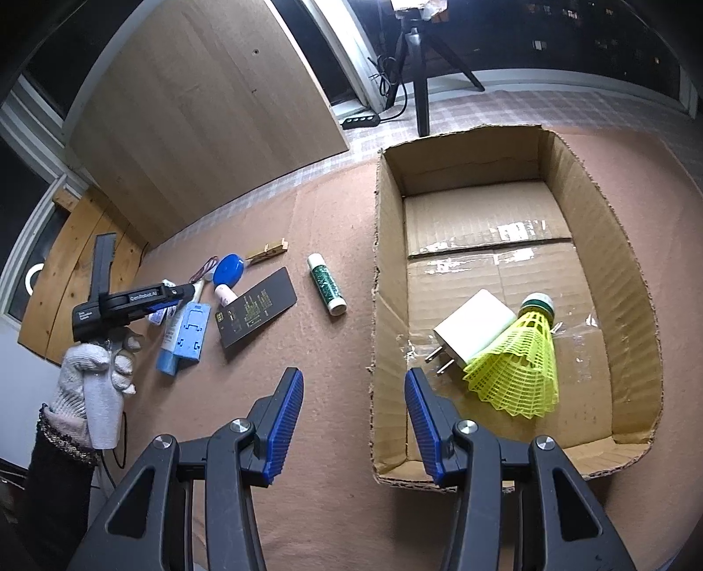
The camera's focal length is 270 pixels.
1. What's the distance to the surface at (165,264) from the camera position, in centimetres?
47.4 centimetres.
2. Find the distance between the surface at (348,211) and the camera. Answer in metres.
0.295 metres.
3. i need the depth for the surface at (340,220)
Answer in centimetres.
29.4 centimetres.
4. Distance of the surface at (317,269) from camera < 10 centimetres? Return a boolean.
False
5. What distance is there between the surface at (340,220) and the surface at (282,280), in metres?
0.092 metres.
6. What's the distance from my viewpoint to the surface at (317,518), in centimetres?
16.9 centimetres.
